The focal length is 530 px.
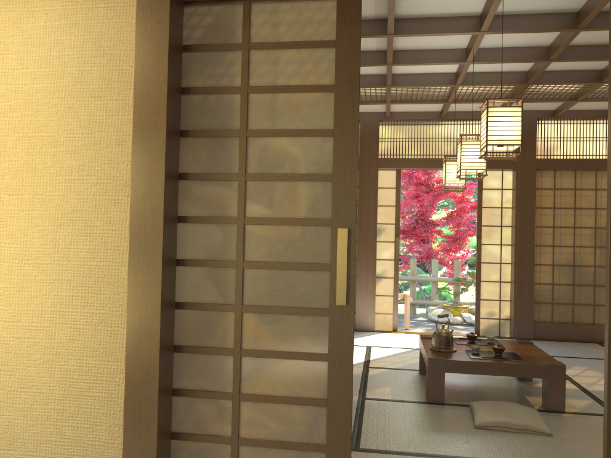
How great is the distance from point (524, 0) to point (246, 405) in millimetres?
3486

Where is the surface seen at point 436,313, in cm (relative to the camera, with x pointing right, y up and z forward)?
(220, -143, 889)

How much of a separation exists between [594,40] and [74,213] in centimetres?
453

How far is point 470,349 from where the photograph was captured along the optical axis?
4472mm

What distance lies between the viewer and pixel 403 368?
5154mm

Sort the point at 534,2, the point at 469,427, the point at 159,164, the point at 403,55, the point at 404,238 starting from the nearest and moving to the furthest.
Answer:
the point at 159,164 → the point at 469,427 → the point at 534,2 → the point at 403,55 → the point at 404,238

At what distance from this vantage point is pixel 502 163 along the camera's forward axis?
22.8 feet

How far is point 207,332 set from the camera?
2190 millimetres

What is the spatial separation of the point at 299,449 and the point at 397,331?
532cm

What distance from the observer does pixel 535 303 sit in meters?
6.94

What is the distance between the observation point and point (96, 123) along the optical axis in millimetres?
2142

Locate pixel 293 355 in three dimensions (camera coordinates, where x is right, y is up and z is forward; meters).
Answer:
(-0.05, -0.51, 2.13)

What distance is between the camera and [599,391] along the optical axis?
451cm

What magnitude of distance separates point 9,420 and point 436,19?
391 cm

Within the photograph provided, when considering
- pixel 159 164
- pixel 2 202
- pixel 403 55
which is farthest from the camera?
pixel 403 55

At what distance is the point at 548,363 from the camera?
3962 mm

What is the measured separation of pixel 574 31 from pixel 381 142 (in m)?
3.37

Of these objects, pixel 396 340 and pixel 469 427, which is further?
pixel 396 340

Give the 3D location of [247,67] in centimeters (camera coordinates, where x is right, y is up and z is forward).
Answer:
(-24, 67, 218)

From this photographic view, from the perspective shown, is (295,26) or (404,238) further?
(404,238)

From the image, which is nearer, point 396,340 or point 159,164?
point 159,164

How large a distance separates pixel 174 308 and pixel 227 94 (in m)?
0.91

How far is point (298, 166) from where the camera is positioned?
2149mm
